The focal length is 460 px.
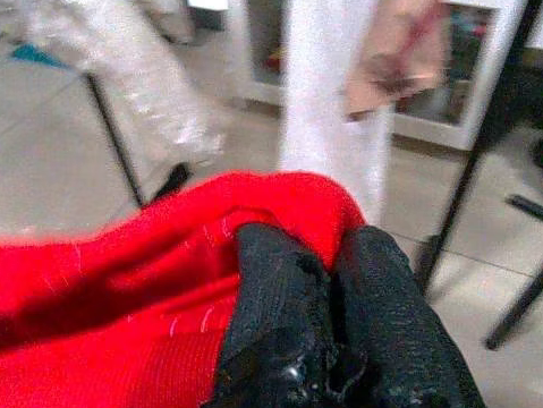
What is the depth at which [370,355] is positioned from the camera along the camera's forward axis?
60 mm

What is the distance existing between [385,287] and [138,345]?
6.2 centimetres

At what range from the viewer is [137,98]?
64.3 cm

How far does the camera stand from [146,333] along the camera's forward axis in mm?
106

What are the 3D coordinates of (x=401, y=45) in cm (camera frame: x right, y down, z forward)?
(11.4, -13.9, 39.1)

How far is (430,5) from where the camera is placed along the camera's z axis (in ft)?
1.218

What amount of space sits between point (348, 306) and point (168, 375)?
46mm

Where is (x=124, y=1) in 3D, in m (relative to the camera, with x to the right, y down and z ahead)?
(-0.183, -0.251, 0.560)

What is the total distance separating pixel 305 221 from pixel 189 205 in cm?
2.9

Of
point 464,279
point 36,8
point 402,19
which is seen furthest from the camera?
point 464,279

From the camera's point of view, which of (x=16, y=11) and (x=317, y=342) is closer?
(x=317, y=342)

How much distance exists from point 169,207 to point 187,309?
24 millimetres

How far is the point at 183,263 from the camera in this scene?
10.5 cm

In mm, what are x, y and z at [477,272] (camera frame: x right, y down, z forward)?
(438, 146, 945)

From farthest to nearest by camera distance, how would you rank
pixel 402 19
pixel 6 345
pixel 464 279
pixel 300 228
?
pixel 464 279 > pixel 402 19 > pixel 6 345 > pixel 300 228

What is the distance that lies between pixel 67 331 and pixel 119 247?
35 mm

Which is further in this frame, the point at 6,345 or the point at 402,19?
the point at 402,19

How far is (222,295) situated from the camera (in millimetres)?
104

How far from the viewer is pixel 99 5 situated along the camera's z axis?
1.789ft

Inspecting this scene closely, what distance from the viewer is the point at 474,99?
96.3cm

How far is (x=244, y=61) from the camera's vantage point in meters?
1.183

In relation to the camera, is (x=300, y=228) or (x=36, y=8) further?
(x=36, y=8)

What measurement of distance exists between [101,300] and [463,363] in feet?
0.290
